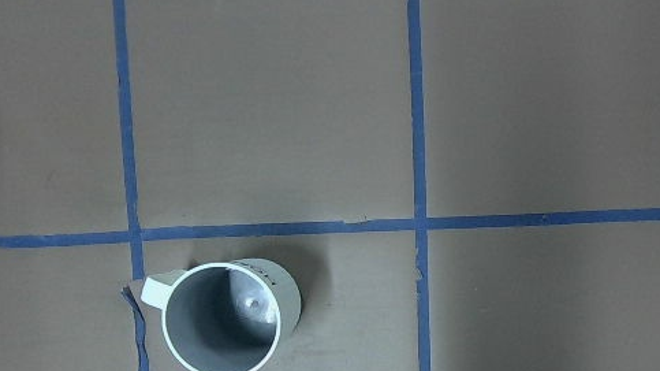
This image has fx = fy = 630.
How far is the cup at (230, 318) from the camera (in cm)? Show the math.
Actual span: about 10.7 cm
Endpoints: (164, 333), (300, 304)
Span in pixels = sqrt((300 - 164)^2 + (333 - 304)^2) = 139 px
Distance = focal length * actual span / span in pixels = 630 * 10.7 / 139 = 48.5 cm
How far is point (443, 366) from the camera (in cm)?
53.6
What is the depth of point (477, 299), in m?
0.529
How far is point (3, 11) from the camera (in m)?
0.522
